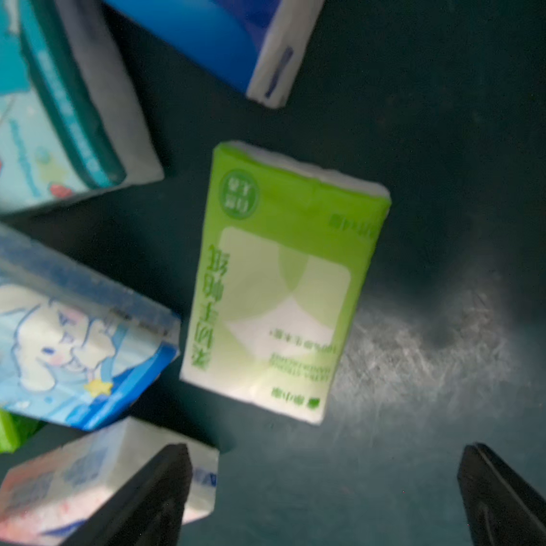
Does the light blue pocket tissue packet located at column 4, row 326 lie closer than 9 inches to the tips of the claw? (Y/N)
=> Y.
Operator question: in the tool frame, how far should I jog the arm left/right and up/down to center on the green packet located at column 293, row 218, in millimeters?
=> Go 10 millimeters left and 63 millimeters up.
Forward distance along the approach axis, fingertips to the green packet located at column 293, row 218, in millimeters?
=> 28 millimeters.
